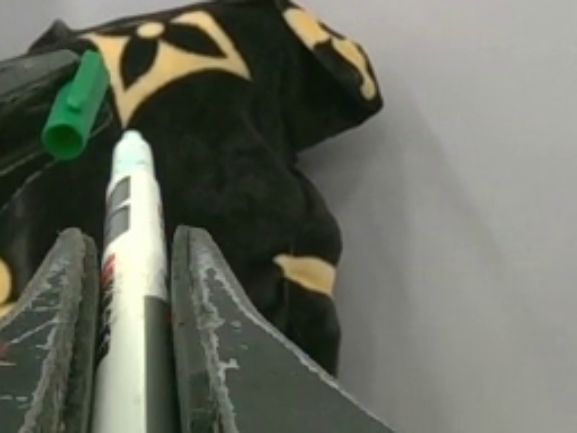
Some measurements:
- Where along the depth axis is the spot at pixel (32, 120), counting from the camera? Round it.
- 25 cm.
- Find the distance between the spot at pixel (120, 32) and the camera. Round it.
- 71 cm.
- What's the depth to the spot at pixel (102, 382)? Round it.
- 11 cm.
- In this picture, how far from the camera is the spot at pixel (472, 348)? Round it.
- 78 cm.
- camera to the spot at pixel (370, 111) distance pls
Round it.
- 74 cm.
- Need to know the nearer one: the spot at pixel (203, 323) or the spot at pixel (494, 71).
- The spot at pixel (203, 323).
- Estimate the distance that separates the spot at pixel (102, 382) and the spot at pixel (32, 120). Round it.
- 16 cm.
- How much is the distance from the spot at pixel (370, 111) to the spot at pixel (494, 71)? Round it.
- 10 cm.
